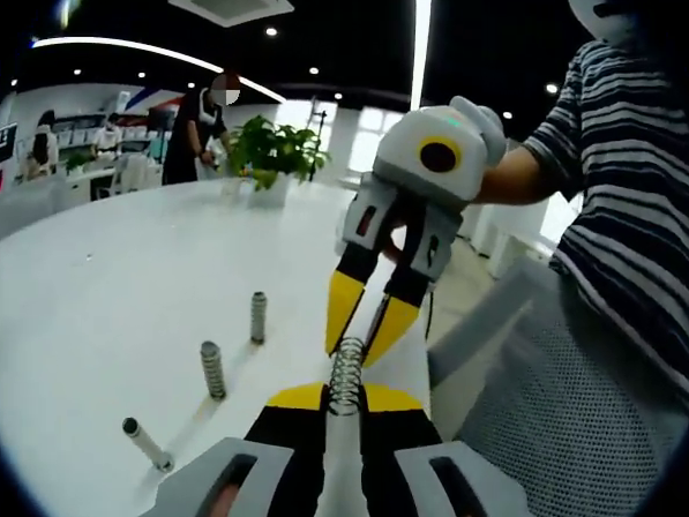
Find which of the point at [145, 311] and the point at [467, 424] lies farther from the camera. the point at [145, 311]
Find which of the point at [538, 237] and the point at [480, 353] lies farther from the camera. the point at [538, 237]
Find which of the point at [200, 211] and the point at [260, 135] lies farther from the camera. the point at [260, 135]
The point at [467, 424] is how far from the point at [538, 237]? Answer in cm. 424.5 centimeters
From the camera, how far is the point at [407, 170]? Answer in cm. 15.5 centimeters
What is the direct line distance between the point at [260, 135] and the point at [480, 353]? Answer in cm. 87.2 centimeters
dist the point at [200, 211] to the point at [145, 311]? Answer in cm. 50.8 centimeters
